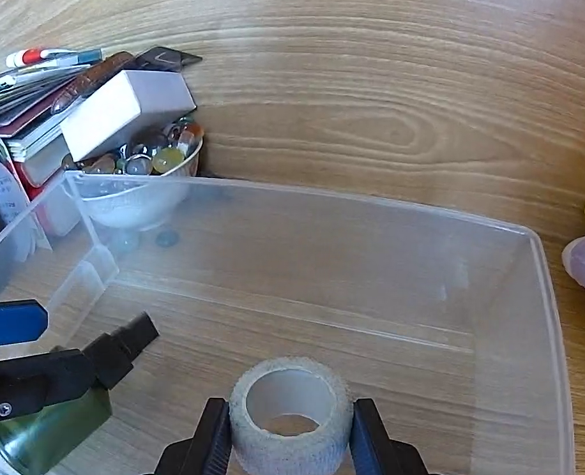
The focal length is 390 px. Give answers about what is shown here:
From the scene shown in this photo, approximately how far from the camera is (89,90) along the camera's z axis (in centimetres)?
22.4

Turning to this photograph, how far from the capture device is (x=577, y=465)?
0.13 m

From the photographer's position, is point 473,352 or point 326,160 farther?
point 326,160

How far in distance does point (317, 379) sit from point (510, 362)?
89mm

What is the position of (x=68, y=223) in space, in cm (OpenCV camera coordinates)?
(-13.6, -1.4, 21.5)

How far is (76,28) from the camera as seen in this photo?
272 mm

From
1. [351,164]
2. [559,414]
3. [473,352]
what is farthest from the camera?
[351,164]

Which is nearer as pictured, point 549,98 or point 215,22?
point 549,98

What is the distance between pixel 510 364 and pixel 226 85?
0.839 feet

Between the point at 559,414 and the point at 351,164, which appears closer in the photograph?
the point at 559,414

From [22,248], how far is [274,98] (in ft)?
0.63

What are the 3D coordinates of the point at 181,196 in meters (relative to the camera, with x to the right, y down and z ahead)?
(-0.056, -0.022, 0.195)

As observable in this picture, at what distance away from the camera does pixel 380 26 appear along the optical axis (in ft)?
0.73

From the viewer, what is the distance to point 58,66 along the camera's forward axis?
23.4cm

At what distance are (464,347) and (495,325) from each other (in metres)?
0.02

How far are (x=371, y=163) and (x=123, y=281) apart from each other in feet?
0.62

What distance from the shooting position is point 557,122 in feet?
0.70

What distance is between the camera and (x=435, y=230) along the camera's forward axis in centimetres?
16.4

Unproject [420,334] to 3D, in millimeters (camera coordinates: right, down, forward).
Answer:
(68, 50, 196)

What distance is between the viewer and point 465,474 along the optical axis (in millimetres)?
137

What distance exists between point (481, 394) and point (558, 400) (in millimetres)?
79

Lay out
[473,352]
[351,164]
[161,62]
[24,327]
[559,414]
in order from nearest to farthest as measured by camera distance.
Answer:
1. [559,414]
2. [24,327]
3. [473,352]
4. [161,62]
5. [351,164]

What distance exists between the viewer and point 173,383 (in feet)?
0.60
